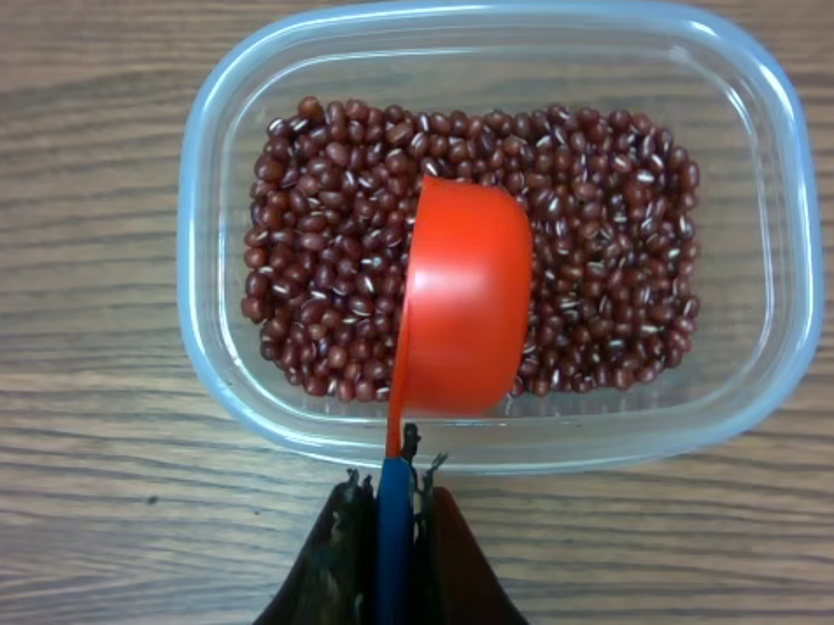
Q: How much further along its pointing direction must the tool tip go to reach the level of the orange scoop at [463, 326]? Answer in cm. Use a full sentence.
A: Counting only the direction the gripper points, the orange scoop at [463, 326] is ahead of the jaw tips by 4.3 centimeters.
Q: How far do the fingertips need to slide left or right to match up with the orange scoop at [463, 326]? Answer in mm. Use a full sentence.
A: Taken left-right from the claw, the orange scoop at [463, 326] is located 12 millimeters right.
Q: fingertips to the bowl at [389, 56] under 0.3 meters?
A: Yes
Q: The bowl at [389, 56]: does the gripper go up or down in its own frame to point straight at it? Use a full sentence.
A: In the tool frame, the vertical direction toward the bowl at [389, 56] is up.
